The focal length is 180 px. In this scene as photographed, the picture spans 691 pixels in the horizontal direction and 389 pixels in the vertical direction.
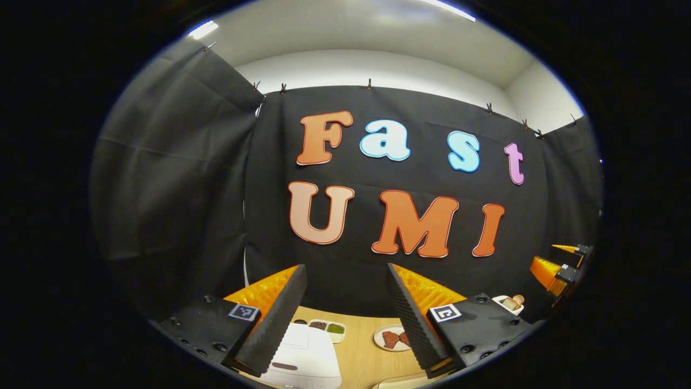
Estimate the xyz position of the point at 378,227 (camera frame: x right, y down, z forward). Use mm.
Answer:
(147, 149, 713)

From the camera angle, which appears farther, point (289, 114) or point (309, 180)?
point (289, 114)

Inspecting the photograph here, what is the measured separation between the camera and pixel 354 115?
32.67 inches

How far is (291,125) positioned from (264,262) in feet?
3.051

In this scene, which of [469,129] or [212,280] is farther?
[469,129]

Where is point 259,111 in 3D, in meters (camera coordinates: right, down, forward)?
(-0.592, -0.685, 0.972)

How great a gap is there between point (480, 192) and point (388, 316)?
2.711 ft

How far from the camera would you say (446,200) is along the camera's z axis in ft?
2.165

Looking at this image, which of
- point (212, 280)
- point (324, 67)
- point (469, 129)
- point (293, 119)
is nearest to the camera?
point (212, 280)

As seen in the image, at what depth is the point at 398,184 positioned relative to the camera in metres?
0.717

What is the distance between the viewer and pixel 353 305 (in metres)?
0.705

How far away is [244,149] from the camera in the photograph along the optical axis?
87.8 cm

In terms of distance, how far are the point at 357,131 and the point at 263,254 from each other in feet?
3.018

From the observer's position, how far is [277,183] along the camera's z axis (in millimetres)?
894

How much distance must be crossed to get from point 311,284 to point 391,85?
1.450 m

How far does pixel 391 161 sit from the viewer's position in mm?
743

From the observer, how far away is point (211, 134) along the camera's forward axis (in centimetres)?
60.8

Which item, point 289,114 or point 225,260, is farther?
point 289,114

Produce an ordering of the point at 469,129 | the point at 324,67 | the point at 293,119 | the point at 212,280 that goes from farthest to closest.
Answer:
the point at 324,67
the point at 293,119
the point at 469,129
the point at 212,280

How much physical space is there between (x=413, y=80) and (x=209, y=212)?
1.533 metres

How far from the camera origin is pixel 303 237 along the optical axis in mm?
808

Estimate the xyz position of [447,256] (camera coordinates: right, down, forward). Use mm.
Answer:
(466, 304, 634)

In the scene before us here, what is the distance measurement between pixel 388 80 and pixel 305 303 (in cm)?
167.7
